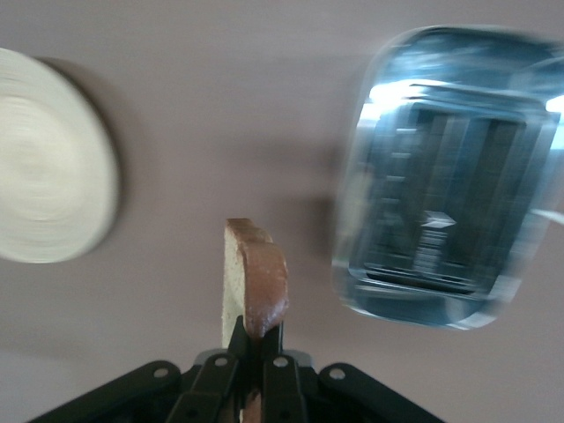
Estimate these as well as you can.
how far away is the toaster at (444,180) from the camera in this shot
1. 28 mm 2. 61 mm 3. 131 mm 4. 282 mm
4
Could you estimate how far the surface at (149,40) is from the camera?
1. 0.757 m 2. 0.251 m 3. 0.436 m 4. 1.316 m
3
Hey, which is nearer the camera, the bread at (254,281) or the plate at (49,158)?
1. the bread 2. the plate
1
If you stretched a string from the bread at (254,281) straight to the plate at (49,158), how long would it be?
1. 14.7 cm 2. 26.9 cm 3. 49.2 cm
3
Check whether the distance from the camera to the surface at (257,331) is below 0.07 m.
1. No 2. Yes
1
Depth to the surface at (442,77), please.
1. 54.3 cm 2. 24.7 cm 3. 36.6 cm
2
